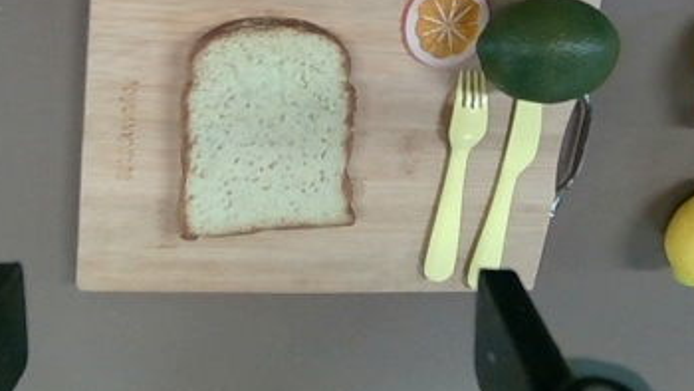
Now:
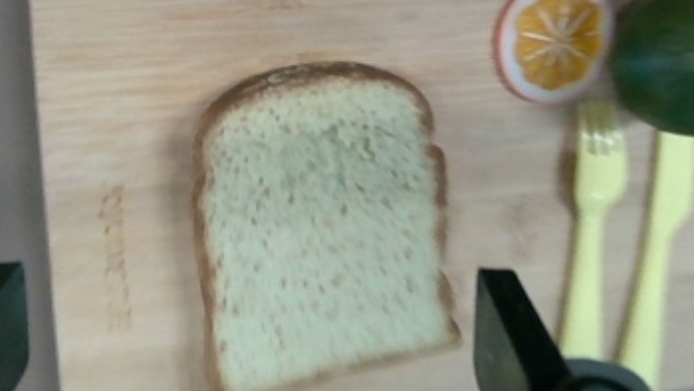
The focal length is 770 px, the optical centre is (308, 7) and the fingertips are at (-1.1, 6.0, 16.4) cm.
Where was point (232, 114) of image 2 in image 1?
[216, 42]
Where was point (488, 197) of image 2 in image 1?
[387, 127]
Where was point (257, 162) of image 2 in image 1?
[228, 76]
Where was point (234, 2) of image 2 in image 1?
out of view
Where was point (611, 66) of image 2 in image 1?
[477, 46]
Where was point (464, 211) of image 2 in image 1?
[369, 134]
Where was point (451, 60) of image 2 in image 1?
[370, 28]
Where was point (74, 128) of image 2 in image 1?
[111, 38]
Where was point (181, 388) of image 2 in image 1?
[160, 225]
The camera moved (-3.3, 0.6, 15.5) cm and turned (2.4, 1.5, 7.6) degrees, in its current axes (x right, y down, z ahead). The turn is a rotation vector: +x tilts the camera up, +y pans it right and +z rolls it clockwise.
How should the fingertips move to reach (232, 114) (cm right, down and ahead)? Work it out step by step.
Match in image 1: (216, 42)
Lens distortion: small
Corrected for the turn = (216, 42) rotated by (-2.4, -1.5, -7.6) degrees = (203, 88)
Shift in x = 203 - 232 = -29 px
Pixels from centre = 203 - 308 = -105 px
Depth = (focal length × move right - pixels from centre × move ahead) / shift = (770 × (-3.3) - (-105) × 15.5) / (-29) = (-2541 - (-1627.5)) / (-29) = -913.5 / (-29) = 31.5 cm
Right of the camera = (x - centre x) × depth / focal length = (232 - 308) × 31.5 / 770 = -3.1 cm
Down from the camera = (y - centre y) × depth / focal length = (114 - 7) × 31.5 / 770 = 4.4 cm
Offset = (right, down, depth) - fingertips = (-3.1, 4.4, 31.5) - (-1.1, 6.0, 16.4) = (-2.0, -1.6, 15.1) cm
Would the fingertips close on that exact spot? no
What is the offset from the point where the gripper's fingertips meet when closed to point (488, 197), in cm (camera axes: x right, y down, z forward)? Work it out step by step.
Match in image 1: (387, 127)
Lens distortion: small
Corrected for the turn = (387, 127) rotated by (-2.4, -1.5, -7.6) degrees = (385, 150)
Shift in x = 385 - 488 = -103 px
Pixels from centre = 385 - 308 = 77 px
Depth = (focal length × move right - pixels from centre × move ahead) / shift = (770 × (-3.3) - 77 × 15.5) / (-103) = (-2541 - 1193.5) / (-103) = -3734.5 / (-103) = 36.3 cm
Right of the camera = (x - centre x) × depth / focal length = (488 - 308) × 36.3 / 770 = 8.5 cm
Down from the camera = (y - centre y) × depth / focal length = (197 - 7) × 36.3 / 770 = 9.0 cm
Offset = (right, down, depth) - fingertips = (8.5, 9.0, 36.3) - (-1.1, 6.0, 16.4) = (9.6, 3.0, 19.9) cm
Would the fingertips close on that exact spot? no
